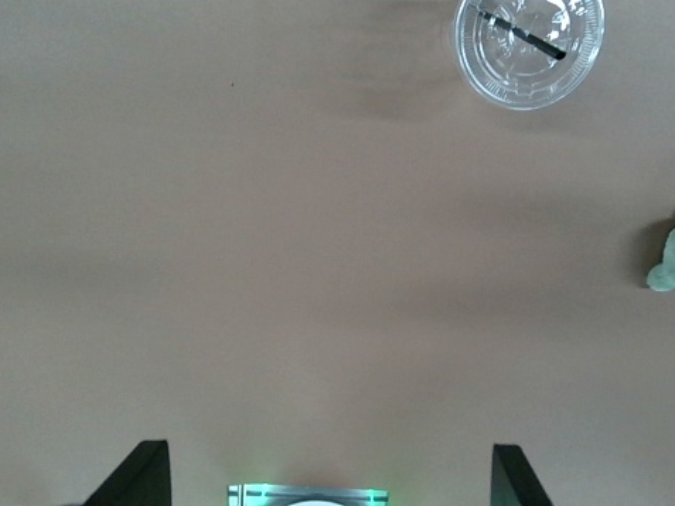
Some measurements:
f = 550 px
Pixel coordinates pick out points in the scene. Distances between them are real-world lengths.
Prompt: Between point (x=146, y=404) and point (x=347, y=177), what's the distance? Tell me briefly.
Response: 34.2 centimetres or so.

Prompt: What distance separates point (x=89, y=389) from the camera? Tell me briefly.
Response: 61.6 centimetres.

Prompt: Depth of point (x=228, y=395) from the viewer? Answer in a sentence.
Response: The depth is 61.7 centimetres.

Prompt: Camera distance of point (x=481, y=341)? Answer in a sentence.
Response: Point (x=481, y=341) sits about 59.0 centimetres away.

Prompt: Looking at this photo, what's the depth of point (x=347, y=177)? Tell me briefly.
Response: Roughly 52.8 centimetres.

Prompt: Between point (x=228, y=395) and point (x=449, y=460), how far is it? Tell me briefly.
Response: roughly 27.3 centimetres

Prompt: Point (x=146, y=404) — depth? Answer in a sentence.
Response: The camera is 62.2 centimetres from point (x=146, y=404).

